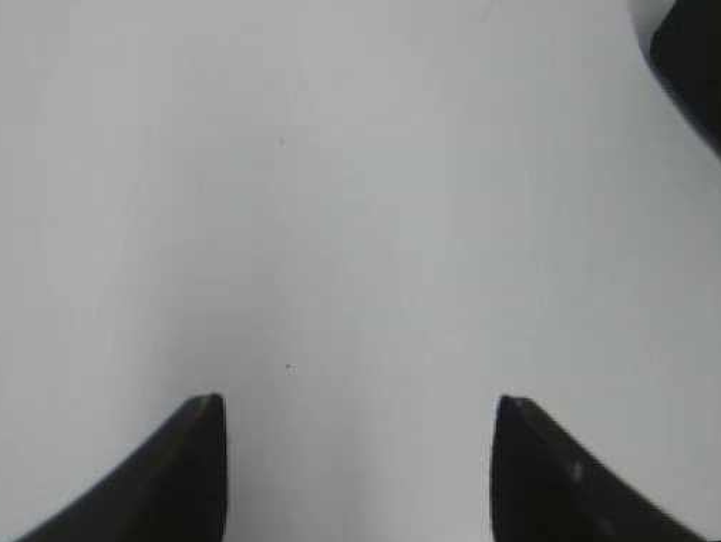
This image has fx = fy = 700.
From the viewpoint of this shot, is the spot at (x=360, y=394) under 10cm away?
no

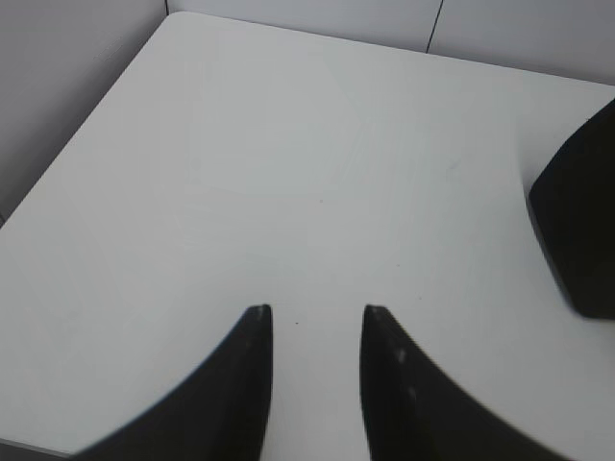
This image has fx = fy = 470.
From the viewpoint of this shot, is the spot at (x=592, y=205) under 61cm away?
yes

